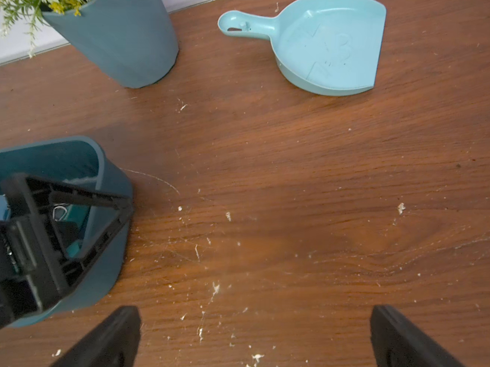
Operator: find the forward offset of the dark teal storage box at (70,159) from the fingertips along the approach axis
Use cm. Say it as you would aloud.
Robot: twenty centimetres
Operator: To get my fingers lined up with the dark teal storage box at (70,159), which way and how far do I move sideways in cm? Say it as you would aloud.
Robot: twenty centimetres to the left
